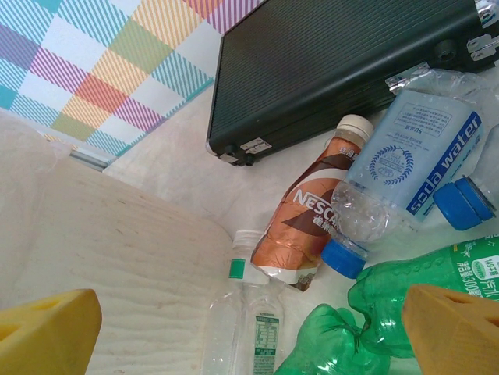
Turned a quarter turn counterclockwise, would the brown bottle @ (302,226) sit above the green bottle @ (465,267) in the picture? No
For someone standing behind the camera and looking the same way, is the green bottle @ (465,267) to their right or left? Right
Using a depth slice that isolates whichever of the green bottle @ (465,267) and the brown bottle @ (302,226) is nearer, would the slice contain the brown bottle @ (302,226)? No
